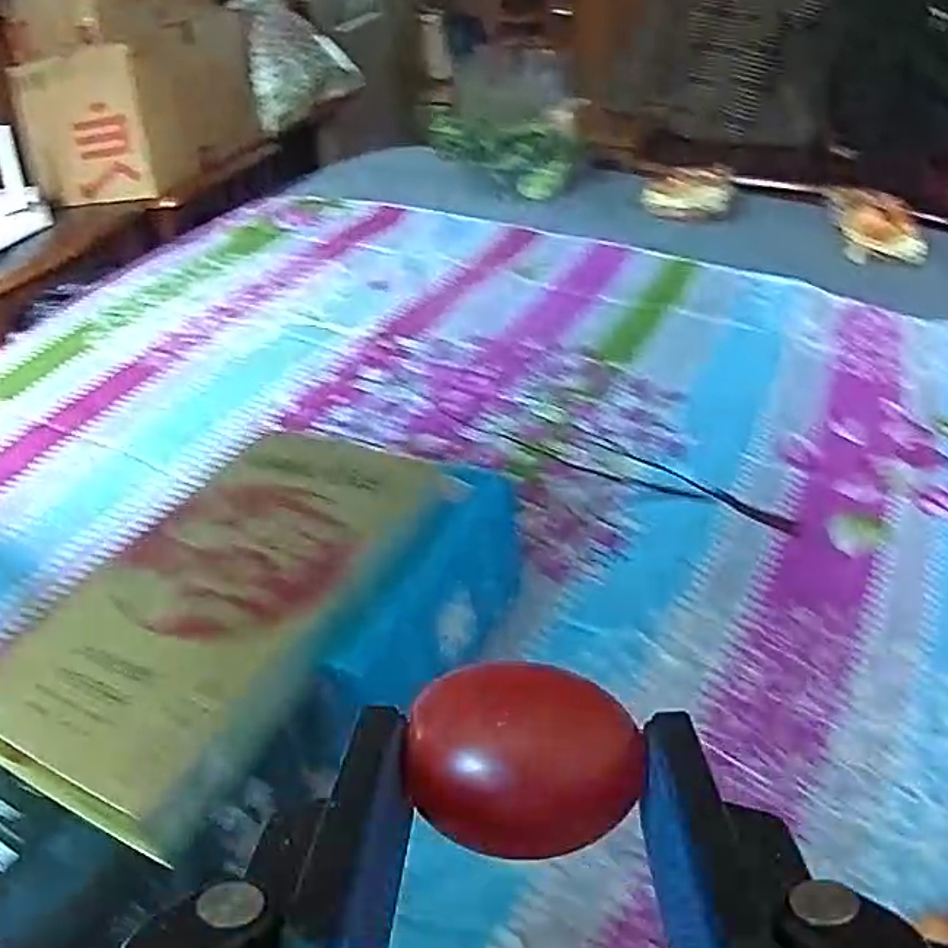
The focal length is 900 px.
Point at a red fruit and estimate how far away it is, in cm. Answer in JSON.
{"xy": [522, 759], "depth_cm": 10.8}
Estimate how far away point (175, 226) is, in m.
1.588
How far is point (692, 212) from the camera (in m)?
1.066
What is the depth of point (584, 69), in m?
1.954
